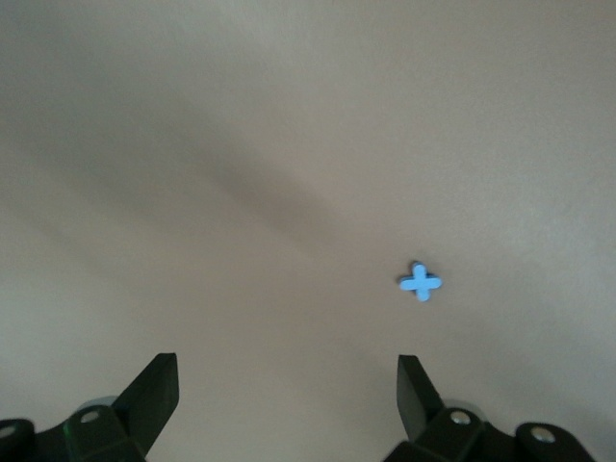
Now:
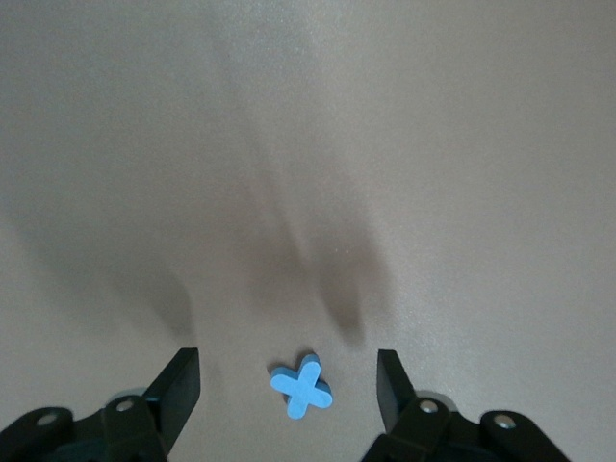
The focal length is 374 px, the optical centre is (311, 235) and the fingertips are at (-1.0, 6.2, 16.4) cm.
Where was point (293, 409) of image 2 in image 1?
[421, 296]
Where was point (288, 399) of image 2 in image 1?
[415, 291]
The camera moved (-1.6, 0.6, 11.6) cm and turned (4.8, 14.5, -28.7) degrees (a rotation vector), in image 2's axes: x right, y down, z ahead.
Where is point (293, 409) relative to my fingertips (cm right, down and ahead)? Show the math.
In image 1: (421, 296)
Lens distortion: small
Without the rotation = (421, 296) rotated by (-4.8, -14.5, 28.7) degrees = (279, 347)
Disparity in y = 347 − 409 = -62 px
Pixels from centre = 347 − 235 = 112 px
Depth = (focal length × move down − pixels from centre × move ahead) ÷ disparity = (374 × 0.6 − 112 × 11.6) ÷ (-62) = (224.4 − 1299.2) ÷ (-62) = -1074.8 ÷ (-62) = 17.3 cm
Right of the camera = (x − centre x) × depth ÷ focal length = (293 − 311) × 17.3 ÷ 374 = -0.8 cm
Down from the camera = (y − centre y) × depth ÷ focal length = (409 − 235) × 17.3 ÷ 374 = 8.0 cm
Offset = (right, down, depth) − fingertips = (-0.8, 8.0, 17.3) − (-1.0, 6.2, 16.4) = (0.2, 1.8, 0.9) cm
Between the fingers? no
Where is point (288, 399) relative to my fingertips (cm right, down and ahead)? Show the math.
In image 1: (415, 291)
Lens distortion: small
Without the rotation = (415, 291) rotated by (-4.8, -14.5, 28.7) degrees = (276, 340)
Disparity in y = 340 − 399 = -59 px
Pixels from centre = 340 − 235 = 105 px
Depth = (focal length × move down − pixels from centre × move ahead) ÷ disparity = (374 × 0.6 − 105 × 11.6) ÷ (-59) = (224.4 − 1218) ÷ (-59) = -993.6 ÷ (-59) = 16.8 cm
Right of the camera = (x − centre x) × depth ÷ focal length = (288 − 311) × 16.8 ÷ 374 = -1.0 cm
Down from the camera = (y − centre y) × depth ÷ focal length = (399 − 235) × 16.8 ÷ 374 = 7.4 cm
Offset = (right, down, depth) − fingertips = (-1.0, 7.4, 16.8) − (-1.0, 6.2, 16.4) = (0.0, 1.2, 0.4) cm
Between the fingers? maybe
